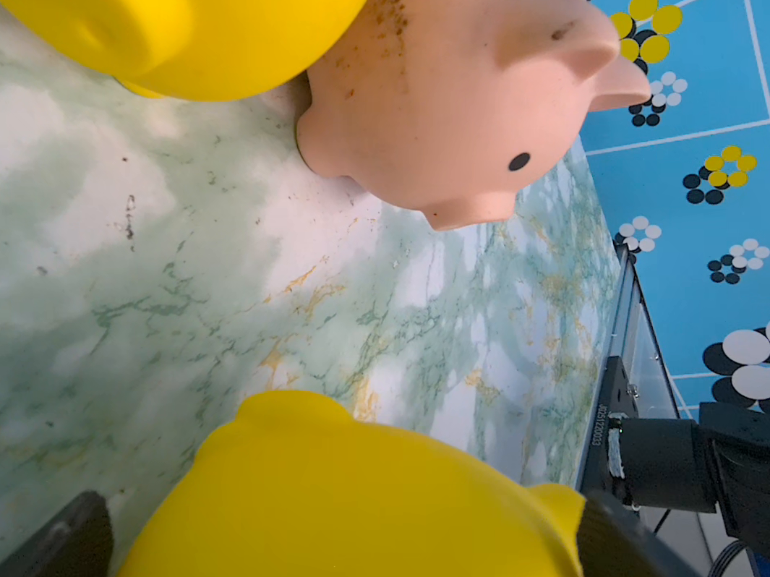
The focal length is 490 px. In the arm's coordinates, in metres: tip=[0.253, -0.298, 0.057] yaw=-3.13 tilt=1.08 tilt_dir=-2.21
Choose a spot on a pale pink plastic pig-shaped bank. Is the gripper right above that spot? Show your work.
Pale pink plastic pig-shaped bank: pixel (462, 78)
Where the gripper would land: (188, 492)
Error right in the image ≈ 0.039 m
Error up in the image ≈ 0.108 m
Image right, in the arm's axes = (cos(yaw), sin(yaw)) = (cos(-3.13), sin(-3.13)) = (-1.000, -0.012)
Image up, in the arm's axes = (-sin(yaw), cos(yaw)) = (0.012, -1.000)
Move = error right × image right + error up × image up = 0.039 × (-1.000, -0.012) + 0.108 × (0.012, -1.000) = (-0.038, -0.108) m
Goal = tip + move = (0.253, -0.298) + (-0.038, -0.108) = (0.215, -0.406) m
Distance to move = √((-0.038)² + (-0.108)²) = 0.114 m
Lined up (within 0.02 m)? 0.114 ≥ 0.02, so no
